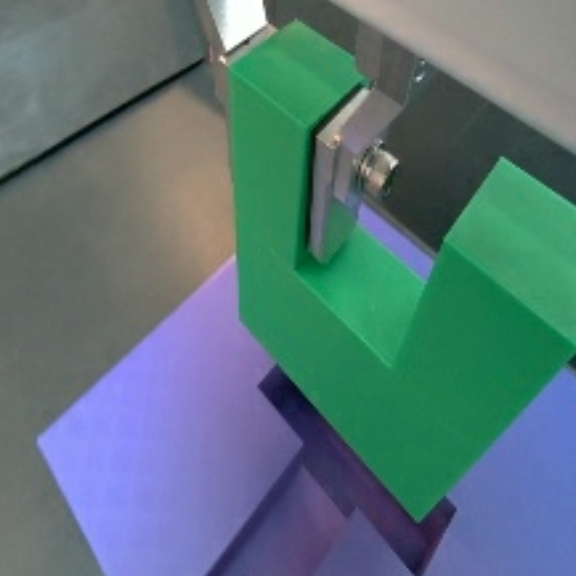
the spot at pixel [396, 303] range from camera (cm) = 14
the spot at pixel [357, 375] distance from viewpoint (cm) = 15
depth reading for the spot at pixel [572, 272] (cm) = 9
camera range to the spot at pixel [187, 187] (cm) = 38
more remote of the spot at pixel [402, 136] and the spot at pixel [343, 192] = spot at pixel [402, 136]
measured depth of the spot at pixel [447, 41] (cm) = 7
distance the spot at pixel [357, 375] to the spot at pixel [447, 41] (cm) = 9
